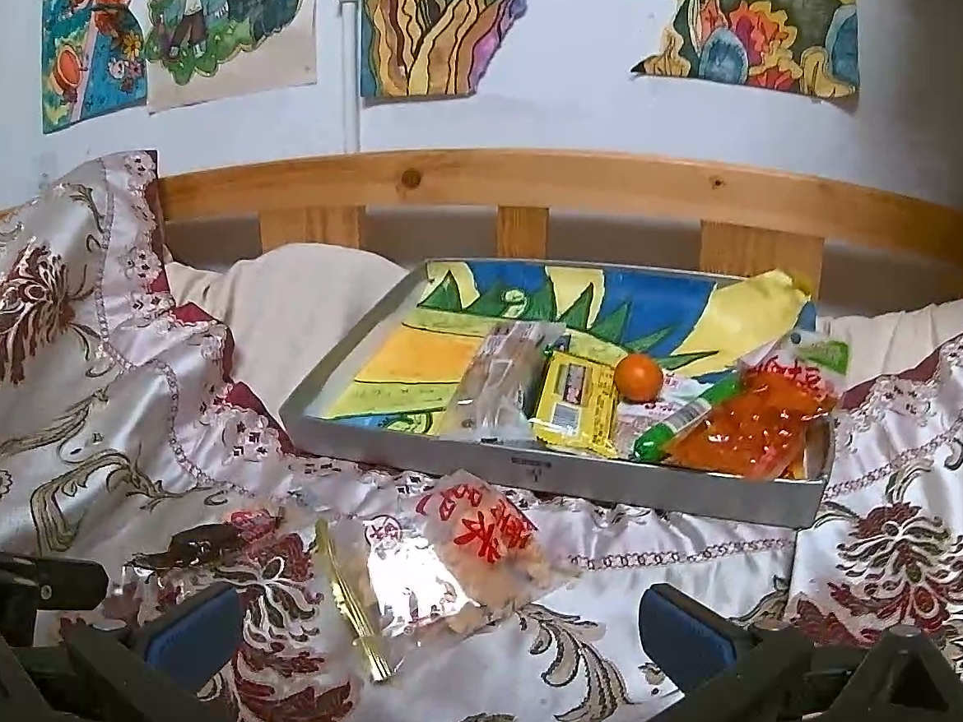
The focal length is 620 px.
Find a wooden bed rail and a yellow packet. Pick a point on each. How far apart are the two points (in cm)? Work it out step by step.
Wooden bed rail: at (517, 179), depth ~ 52.3 cm
Yellow packet: at (579, 397), depth ~ 38.3 cm
Offset across the image ~ 21.2 cm
Depth offset = 52.3 - 38.3 = 14.0 cm
Distance = sqrt(offset across the image**2 + depth offset**2) = sqrt(21.2**2 + 14.0**2) = 25.4 cm
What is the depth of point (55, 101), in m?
0.697
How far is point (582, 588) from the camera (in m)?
0.281
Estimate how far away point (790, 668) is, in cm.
7.3
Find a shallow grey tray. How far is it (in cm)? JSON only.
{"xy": [541, 469], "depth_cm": 34.6}
